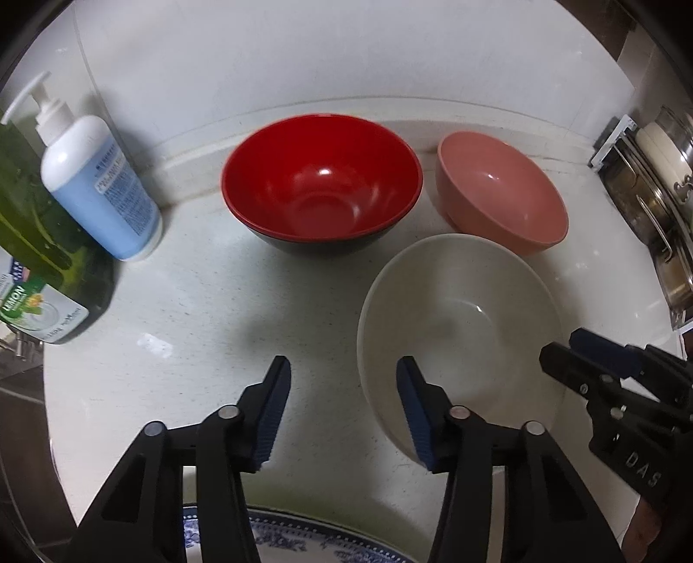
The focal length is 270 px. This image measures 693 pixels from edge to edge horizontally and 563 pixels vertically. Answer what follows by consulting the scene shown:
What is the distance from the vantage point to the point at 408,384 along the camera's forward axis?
0.095 m

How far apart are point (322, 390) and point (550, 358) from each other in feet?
0.436

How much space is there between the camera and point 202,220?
7.68 inches

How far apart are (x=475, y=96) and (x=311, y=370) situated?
0.299m

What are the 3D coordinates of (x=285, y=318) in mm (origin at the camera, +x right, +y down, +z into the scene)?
(-37, 15, 167)

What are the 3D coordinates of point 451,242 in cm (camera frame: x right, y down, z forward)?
(6.0, -2.9, 13.7)

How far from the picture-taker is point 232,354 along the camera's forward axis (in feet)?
0.510

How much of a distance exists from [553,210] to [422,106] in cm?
15.3

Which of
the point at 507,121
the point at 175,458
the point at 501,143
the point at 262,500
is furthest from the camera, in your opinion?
the point at 507,121

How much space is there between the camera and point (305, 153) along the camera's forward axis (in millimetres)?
174

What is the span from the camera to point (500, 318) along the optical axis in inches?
6.29

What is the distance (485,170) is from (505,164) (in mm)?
24

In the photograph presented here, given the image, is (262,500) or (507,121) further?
(507,121)

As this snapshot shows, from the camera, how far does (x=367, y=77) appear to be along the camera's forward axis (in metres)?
0.164

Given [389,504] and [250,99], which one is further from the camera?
[250,99]

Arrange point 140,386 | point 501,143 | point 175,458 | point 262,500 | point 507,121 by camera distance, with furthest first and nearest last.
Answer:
point 507,121, point 501,143, point 140,386, point 262,500, point 175,458

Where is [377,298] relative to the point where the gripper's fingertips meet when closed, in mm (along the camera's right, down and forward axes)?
(16, -33, -9)

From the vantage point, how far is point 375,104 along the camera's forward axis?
0.621 feet

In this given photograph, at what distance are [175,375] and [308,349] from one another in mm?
93

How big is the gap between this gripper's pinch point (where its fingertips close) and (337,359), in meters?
0.029

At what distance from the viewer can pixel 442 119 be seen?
0.683ft

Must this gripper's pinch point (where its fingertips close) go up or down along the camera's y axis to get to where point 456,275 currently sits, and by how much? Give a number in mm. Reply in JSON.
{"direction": "up", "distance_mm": 46}

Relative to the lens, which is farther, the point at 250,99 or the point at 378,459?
the point at 250,99

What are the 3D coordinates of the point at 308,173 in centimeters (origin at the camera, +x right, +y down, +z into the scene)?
(-2.6, -9.1, 18.3)

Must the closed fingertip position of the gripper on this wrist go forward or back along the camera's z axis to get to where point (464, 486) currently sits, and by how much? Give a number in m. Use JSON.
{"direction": "back", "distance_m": 0.084}

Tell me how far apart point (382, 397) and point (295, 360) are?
2.59 inches

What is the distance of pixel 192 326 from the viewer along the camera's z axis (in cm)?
16.0
